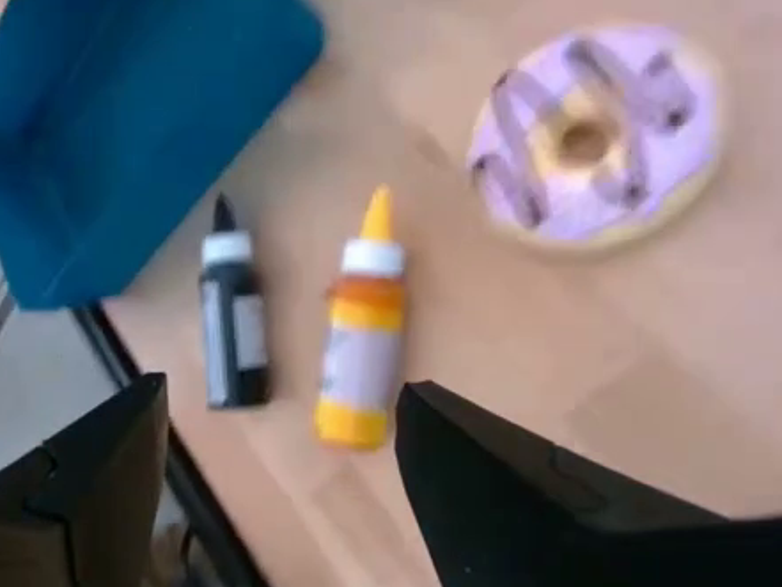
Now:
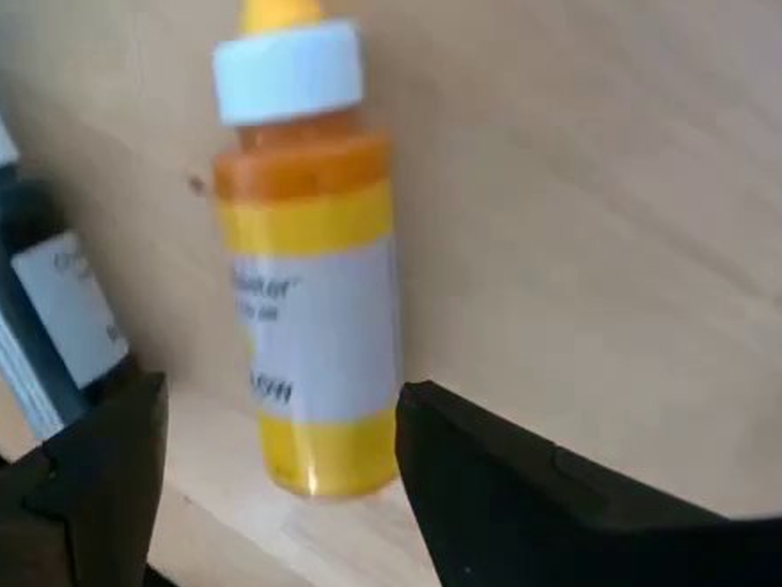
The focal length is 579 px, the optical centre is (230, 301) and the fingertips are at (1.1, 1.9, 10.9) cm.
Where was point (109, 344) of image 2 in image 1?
[259, 354]
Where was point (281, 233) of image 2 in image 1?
[352, 318]
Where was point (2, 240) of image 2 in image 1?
[231, 291]
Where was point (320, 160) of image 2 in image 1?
[377, 294]
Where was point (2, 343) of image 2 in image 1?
[215, 337]
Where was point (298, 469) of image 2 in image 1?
[330, 426]
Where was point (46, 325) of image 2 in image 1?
[236, 335]
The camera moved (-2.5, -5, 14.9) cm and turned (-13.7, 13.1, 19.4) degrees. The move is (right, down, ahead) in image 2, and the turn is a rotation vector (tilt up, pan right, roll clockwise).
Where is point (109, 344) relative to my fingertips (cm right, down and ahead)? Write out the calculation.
Same point in image 1: (259, 354)
Lens distortion: small
Corrected for the turn = (259, 354) rotated by (13.7, -13.1, -19.4) degrees = (120, 226)
Shift in y = 226 - 344 = -118 px
Pixels from centre = 226 - 301 = -75 px
Depth = (focal length × move down - pixels from centre × move ahead) / shift = (579 × (-5) - (-75) × 14.9) / (-118) = (-2895 - (-1117.5)) / (-118) = -1777.5 / (-118) = 15.1 cm
Right of the camera = (x - centre x) × depth / focal length = (109 - 230) × 15.1 / 579 = -3.2 cm
Down from the camera = (y - centre y) × depth / focal length = (344 - 301) × 15.1 / 579 = 1.1 cm
Offset = (right, down, depth) - fingertips = (-3.2, 1.1, 15.1) - (1.1, 1.9, 10.9) = (-4.3, -0.8, 4.2) cm
Between the fingers? no
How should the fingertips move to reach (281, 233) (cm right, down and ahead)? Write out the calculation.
Same point in image 1: (352, 318)
Lens distortion: small
Corrected for the turn = (352, 318) rotated by (13.7, -13.1, -19.4) degrees = (196, 161)
Shift in x = 196 - 281 = -85 px
Pixels from centre = 196 - 230 = -34 px
Depth = (focal length × move right - pixels from centre × move ahead) / shift = (579 × (-2.5) - (-34) × 14.9) / (-85) = (-1447.5 - (-506.6)) / (-85) = -940.9 / (-85) = 11.1 cm
Right of the camera = (x - centre x) × depth / focal length = (281 - 230) × 11.1 / 579 = 1.0 cm
Down from the camera = (y - centre y) × depth / focal length = (233 - 301) × 11.1 / 579 = -1.3 cm
Offset = (right, down, depth) - fingertips = (1.0, -1.3, 11.1) - (1.1, 1.9, 10.9) = (-0.1, -3.2, 0.2) cm
Between the fingers? no
